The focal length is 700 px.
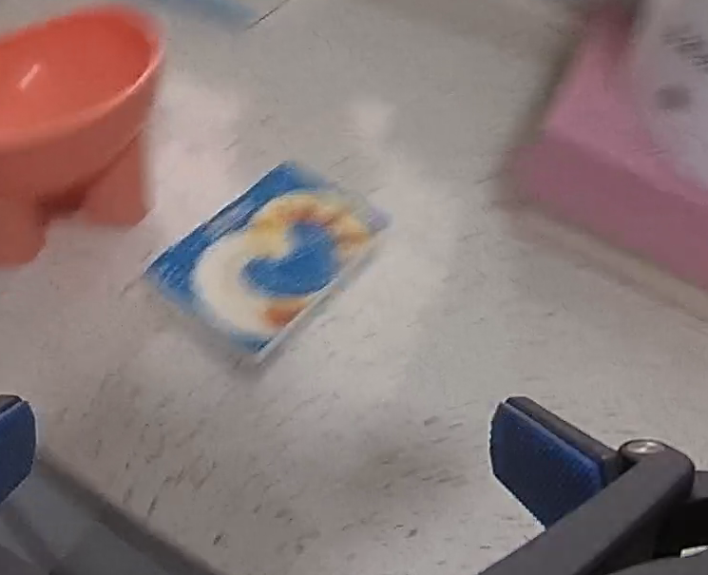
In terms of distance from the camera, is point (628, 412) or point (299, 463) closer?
point (299, 463)

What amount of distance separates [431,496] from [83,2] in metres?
0.45

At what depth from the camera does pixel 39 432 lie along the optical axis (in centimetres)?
28.0

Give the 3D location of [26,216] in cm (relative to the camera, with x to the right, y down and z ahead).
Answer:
(-15.8, -3.3, 31.6)

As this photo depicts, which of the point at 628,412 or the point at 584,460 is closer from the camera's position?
the point at 584,460

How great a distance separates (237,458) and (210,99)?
24.8 centimetres

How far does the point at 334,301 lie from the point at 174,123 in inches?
6.45

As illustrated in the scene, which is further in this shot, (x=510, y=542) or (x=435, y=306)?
(x=435, y=306)

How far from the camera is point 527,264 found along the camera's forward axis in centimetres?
38.0

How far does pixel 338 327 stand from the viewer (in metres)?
0.34

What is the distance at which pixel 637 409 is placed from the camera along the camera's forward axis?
32.9 cm

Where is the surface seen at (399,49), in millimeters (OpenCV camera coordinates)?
(36, -173, 502)

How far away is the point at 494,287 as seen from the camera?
1.202 feet

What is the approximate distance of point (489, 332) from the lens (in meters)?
0.35

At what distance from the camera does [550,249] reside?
15.30 inches

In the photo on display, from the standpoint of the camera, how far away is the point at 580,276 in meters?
0.38

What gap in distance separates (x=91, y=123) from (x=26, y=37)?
11.7cm

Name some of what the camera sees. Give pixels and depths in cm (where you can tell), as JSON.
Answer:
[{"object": "blue-and-white sponge", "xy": [275, 261], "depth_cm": 34.3}, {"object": "coral footed bowl", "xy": [32, 112]}]
